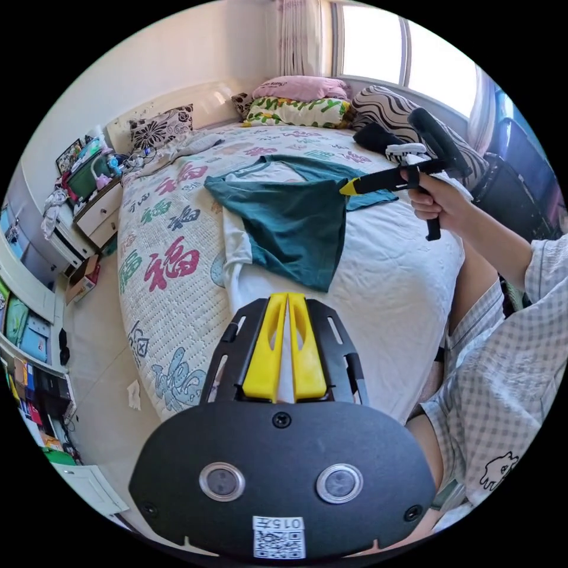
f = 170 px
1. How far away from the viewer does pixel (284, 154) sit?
0.524 m from the camera.
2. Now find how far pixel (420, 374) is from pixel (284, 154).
I'd say 0.764 m.
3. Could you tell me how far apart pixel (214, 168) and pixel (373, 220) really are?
0.574 m or so.
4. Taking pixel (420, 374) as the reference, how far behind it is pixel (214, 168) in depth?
It's 0.320 m farther away.
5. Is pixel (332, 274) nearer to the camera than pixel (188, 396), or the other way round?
Going with pixel (188, 396).
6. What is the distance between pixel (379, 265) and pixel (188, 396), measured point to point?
Estimated: 0.349 m.
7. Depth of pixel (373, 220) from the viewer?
Close to 0.320 m.
